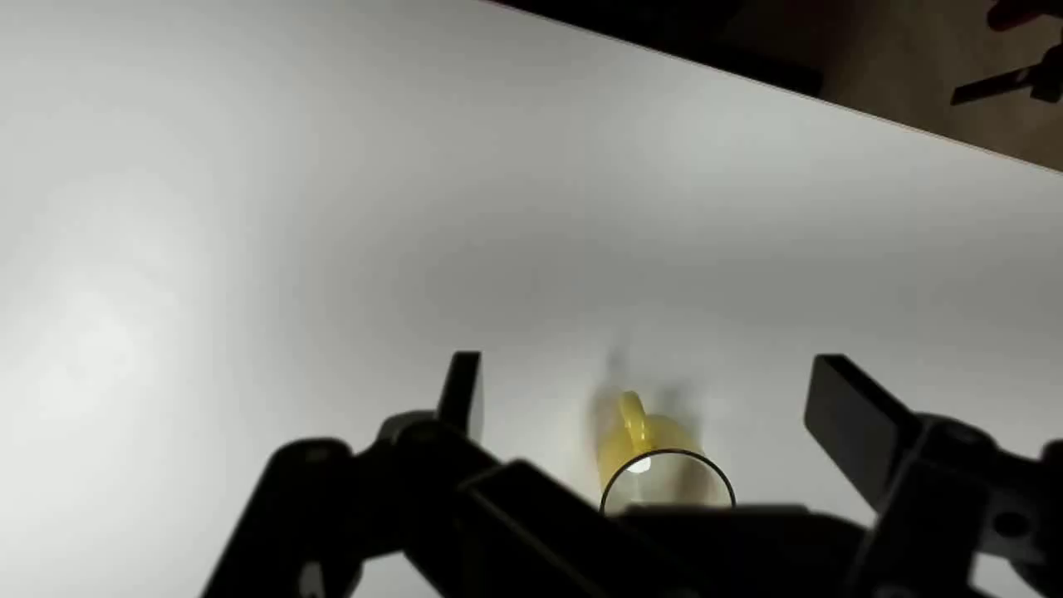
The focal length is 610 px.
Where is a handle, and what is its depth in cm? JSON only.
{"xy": [633, 414], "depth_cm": 43.7}
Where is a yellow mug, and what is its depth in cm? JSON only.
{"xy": [658, 470], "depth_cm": 51.2}
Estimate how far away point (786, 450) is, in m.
0.509
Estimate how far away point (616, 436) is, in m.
0.493
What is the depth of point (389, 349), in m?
0.503
